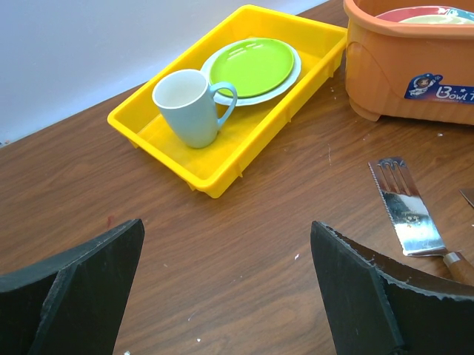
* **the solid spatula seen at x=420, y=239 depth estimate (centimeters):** 34.1
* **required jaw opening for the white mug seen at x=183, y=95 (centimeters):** 11.4
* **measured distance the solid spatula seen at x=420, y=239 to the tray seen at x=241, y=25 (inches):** 19.9
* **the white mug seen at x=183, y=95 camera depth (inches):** 16.9
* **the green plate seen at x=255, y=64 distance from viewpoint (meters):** 0.509
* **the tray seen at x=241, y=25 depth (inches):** 23.1
